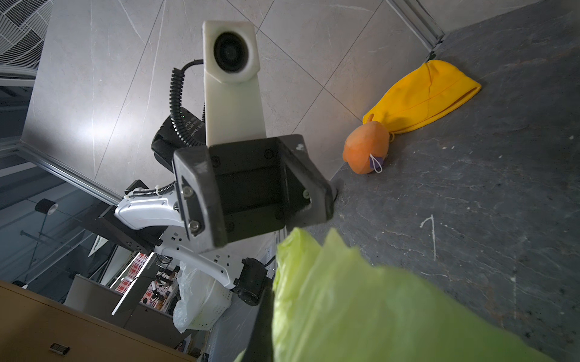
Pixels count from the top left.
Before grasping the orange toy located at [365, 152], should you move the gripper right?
Yes
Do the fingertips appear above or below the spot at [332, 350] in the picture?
Above
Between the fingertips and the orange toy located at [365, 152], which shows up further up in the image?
The orange toy located at [365, 152]
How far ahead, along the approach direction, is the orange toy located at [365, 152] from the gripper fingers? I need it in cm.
36.7 centimeters
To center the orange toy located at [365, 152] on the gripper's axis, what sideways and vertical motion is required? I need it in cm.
Right by 18.5 centimeters, down by 6.0 centimeters
